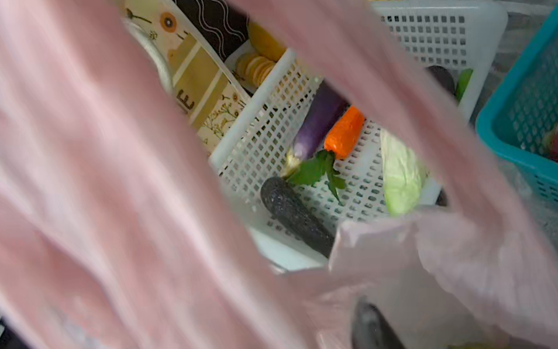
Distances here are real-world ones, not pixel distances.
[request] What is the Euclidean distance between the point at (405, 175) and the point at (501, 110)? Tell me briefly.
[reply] roughly 0.109 metres
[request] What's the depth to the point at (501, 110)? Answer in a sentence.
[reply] I'd estimate 0.354 metres.
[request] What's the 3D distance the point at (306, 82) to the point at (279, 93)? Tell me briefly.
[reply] Approximately 0.055 metres.
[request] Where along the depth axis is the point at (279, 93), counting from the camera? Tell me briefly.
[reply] Roughly 0.539 metres.
